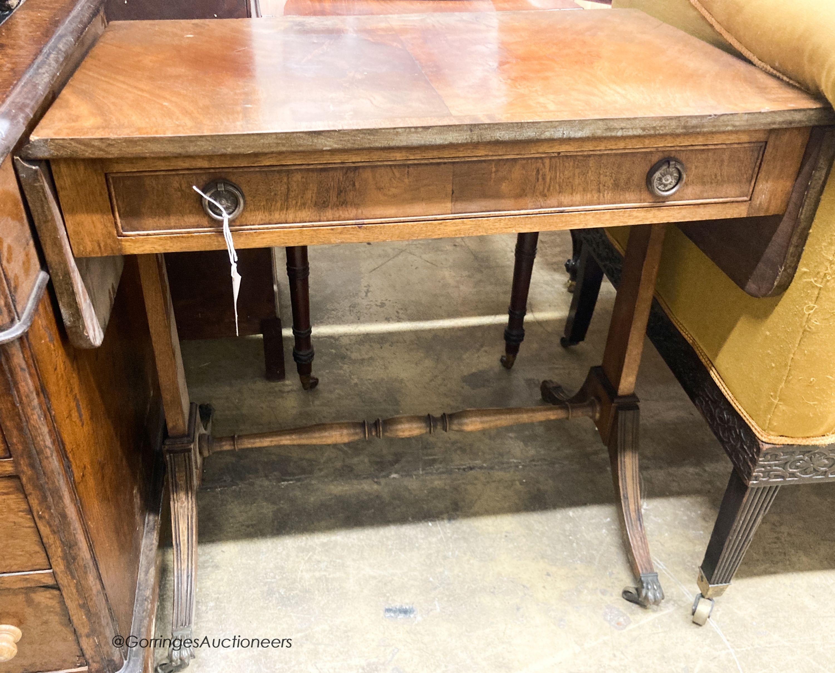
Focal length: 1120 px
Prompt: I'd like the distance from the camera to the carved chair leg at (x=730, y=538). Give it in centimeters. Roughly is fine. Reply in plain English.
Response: Relative to the camera, the carved chair leg at (x=730, y=538) sits at a depth of 144 cm.

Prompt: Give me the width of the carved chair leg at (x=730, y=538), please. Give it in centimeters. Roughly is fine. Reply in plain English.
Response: The estimated width of the carved chair leg at (x=730, y=538) is 5 cm.

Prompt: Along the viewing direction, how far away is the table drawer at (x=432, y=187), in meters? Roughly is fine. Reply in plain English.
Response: The camera sees the table drawer at (x=432, y=187) at a depth of 1.15 m.

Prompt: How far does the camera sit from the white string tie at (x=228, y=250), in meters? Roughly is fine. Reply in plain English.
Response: The camera is separated from the white string tie at (x=228, y=250) by 1.17 m.

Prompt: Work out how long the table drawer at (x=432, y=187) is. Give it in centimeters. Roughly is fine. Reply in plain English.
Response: The object referred to as the table drawer at (x=432, y=187) is roughly 66 cm long.

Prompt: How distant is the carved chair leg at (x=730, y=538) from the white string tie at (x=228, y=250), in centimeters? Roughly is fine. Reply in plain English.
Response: The 3D distance between the white string tie at (x=228, y=250) and the carved chair leg at (x=730, y=538) comes to 75 cm.

